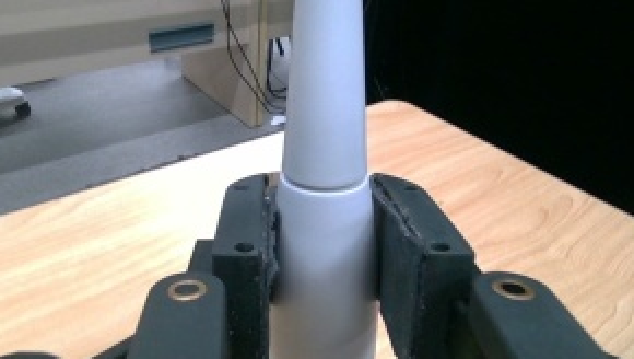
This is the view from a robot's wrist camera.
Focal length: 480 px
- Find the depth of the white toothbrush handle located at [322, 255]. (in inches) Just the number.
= 3.6
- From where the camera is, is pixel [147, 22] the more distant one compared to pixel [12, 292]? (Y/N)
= Y
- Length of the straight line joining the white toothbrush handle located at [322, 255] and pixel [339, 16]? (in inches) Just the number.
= 1.8
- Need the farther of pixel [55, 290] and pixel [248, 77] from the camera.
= pixel [248, 77]
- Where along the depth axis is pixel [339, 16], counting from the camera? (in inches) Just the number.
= 3.5
